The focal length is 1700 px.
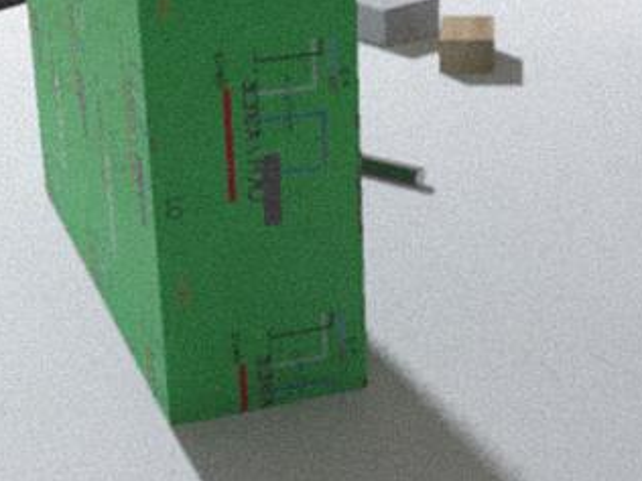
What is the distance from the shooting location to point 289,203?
45.9 cm

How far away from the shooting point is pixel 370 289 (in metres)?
0.55

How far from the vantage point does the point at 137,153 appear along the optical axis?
1.497 ft

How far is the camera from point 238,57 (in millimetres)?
439

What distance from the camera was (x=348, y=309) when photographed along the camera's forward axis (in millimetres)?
477

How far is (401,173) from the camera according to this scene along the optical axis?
63.4 centimetres

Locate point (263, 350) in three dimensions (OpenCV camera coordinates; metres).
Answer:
(-0.016, 0.030, 0.473)

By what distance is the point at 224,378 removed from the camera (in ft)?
1.55

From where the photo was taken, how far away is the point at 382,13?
793 mm

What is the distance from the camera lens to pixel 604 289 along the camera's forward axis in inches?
21.43

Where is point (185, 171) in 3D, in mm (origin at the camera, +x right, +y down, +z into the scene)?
(-35, -18, 446)
